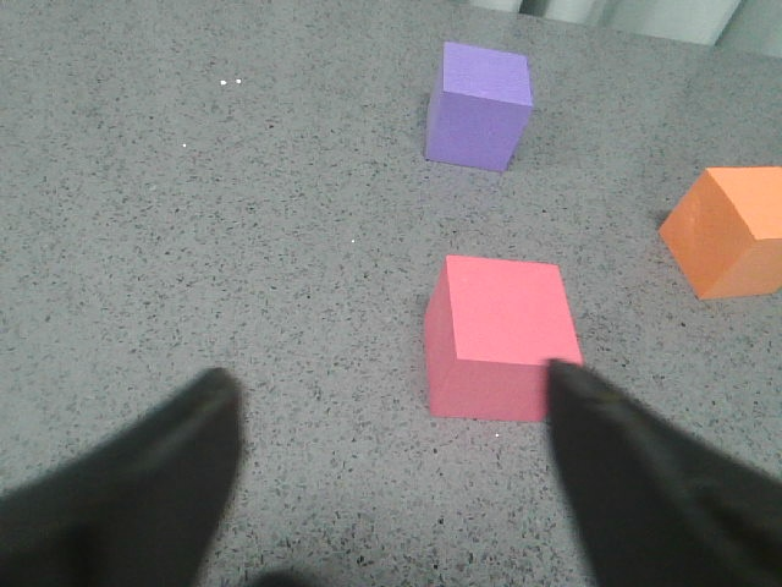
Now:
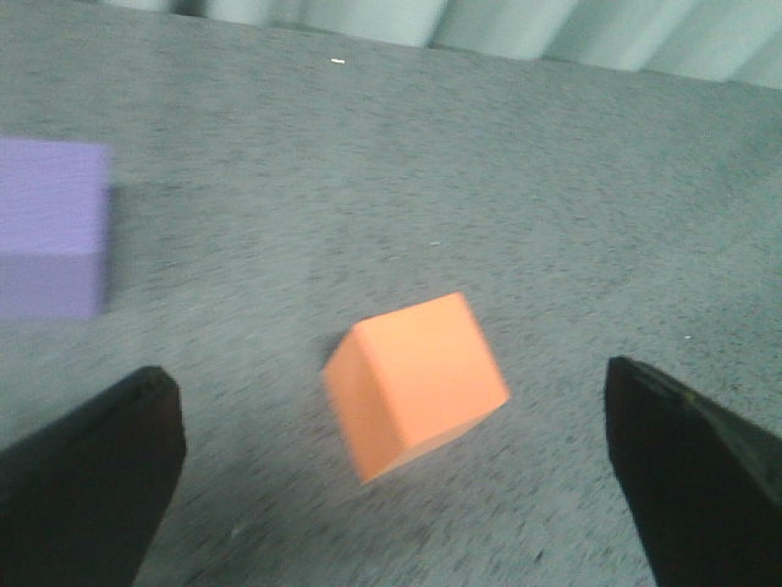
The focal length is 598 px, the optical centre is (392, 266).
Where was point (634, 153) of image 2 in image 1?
out of view
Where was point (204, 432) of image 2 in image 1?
[580, 245]
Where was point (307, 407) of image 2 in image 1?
[649, 247]
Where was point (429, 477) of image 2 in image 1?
[750, 310]
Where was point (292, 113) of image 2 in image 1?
[614, 77]
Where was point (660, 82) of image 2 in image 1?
out of view
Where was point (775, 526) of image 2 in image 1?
on the gripper
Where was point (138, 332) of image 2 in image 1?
[530, 183]
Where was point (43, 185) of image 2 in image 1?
[501, 69]
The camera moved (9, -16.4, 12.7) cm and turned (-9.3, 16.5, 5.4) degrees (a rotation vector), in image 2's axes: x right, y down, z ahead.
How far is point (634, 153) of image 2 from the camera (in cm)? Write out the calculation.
In image 1: out of view, so can't triangulate
Depth ≈ 52.7 cm
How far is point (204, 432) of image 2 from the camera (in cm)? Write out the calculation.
In image 1: (580, 245)
Lens distortion: small
With the camera's turn undone = (580, 245) rotated by (9.3, -16.5, -5.4) degrees = (397, 140)
Parallax in y = 140 − 432 = -292 px
Pixels from centre = 140 − 266 = -126 px
Depth = (focal length × move down − pixels from centre × move ahead) ÷ parallax = (598 × (-16.4) − (-126) × 12.7) ÷ (-292) = (-9807.2 − (-1600.2)) ÷ (-292) = -8207 ÷ (-292) = 28.1 cm
